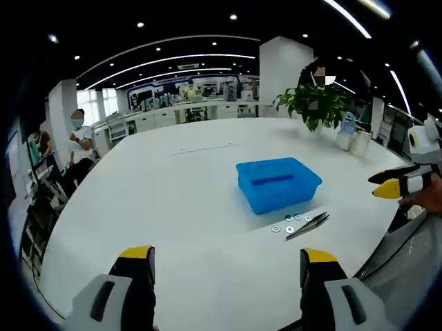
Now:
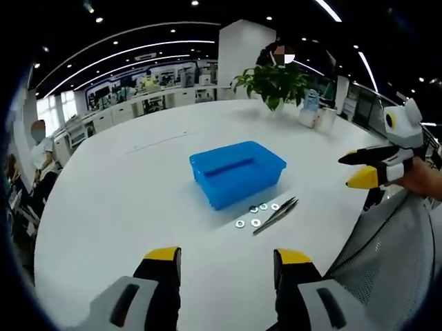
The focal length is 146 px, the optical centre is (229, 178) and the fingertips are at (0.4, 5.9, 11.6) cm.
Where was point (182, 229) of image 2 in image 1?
[222, 228]
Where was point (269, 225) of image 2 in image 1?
[301, 233]
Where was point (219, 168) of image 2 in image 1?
[262, 179]
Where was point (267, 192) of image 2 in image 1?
[302, 205]
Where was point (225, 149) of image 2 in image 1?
[268, 163]
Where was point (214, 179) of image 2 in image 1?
[257, 188]
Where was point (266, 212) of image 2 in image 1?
[300, 222]
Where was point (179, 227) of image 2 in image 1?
[219, 225]
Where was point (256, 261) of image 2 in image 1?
[286, 263]
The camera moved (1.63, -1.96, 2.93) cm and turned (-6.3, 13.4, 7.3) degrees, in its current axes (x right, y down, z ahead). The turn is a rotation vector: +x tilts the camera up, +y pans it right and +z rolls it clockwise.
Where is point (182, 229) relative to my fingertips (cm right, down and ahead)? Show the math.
In image 1: (222, 228)
Lens distortion: too large to triangulate
Estimated depth ≈ 22.2 cm
Right of the camera ≈ -7.7 cm
Down from the camera ≈ 8.5 cm
Offset = (right, down, depth) - fingertips = (-7.7, 8.5, 22.2) - (0.4, 5.9, 11.6) = (-8.1, 2.6, 10.6) cm
Would the fingertips close on that exact spot? no
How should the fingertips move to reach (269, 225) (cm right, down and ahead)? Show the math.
In image 1: (301, 233)
Lens distortion: too large to triangulate
Estimated depth ≈ 23.2 cm
Right of the camera ≈ 6.9 cm
Down from the camera ≈ 8.0 cm
Offset = (right, down, depth) - fingertips = (6.9, 8.0, 23.2) - (0.4, 5.9, 11.6) = (6.5, 2.1, 11.6) cm
Would the fingertips close on that exact spot? no
